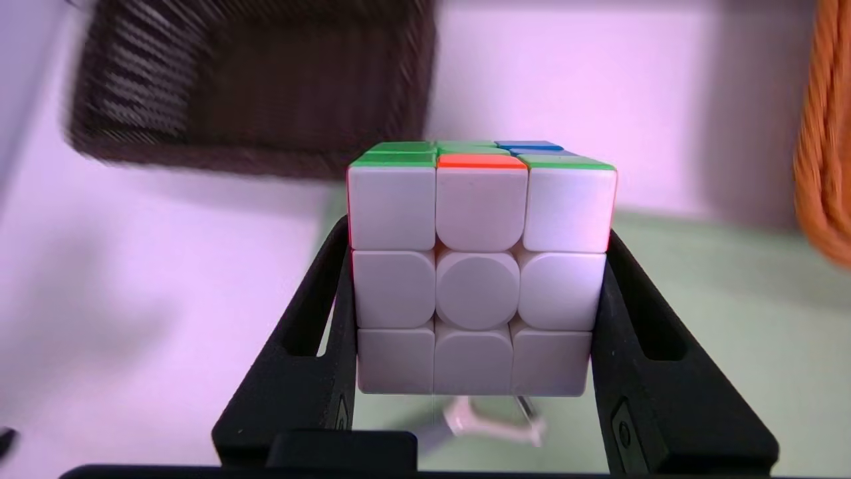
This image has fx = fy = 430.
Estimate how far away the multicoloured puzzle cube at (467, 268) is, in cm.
10.1
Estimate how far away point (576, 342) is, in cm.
10.8
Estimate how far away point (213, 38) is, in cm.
42.8
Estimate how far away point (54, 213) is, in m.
0.467
